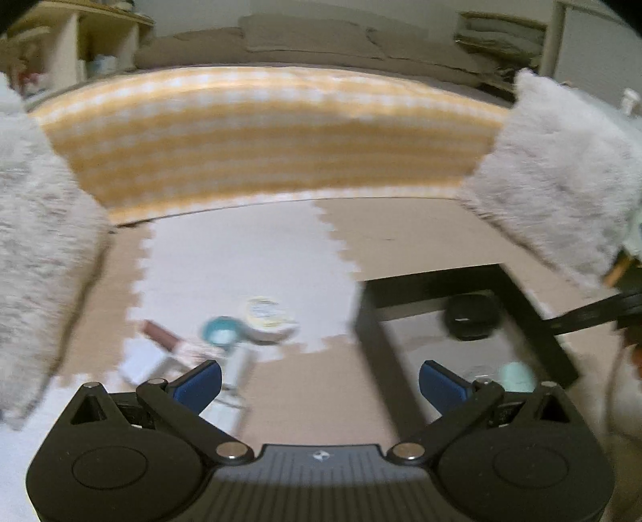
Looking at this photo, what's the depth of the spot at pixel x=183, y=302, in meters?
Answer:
0.330m
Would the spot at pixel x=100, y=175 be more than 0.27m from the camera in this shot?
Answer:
yes
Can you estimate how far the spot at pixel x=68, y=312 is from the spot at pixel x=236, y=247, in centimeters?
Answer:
25.0cm
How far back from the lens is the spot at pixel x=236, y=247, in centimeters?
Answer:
40.8cm
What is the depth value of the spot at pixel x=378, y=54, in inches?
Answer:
48.2in
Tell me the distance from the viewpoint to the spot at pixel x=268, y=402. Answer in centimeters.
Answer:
25.9cm
